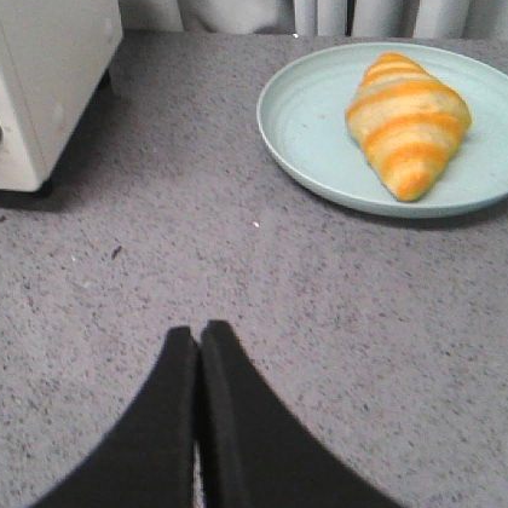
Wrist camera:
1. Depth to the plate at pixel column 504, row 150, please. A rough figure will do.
43 cm
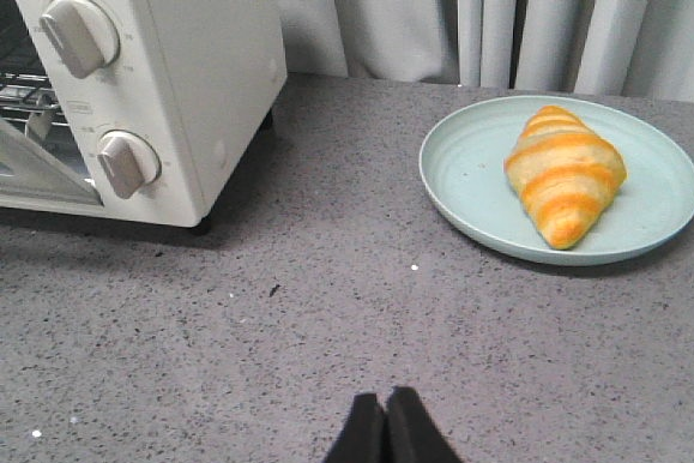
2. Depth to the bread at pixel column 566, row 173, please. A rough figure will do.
41 cm
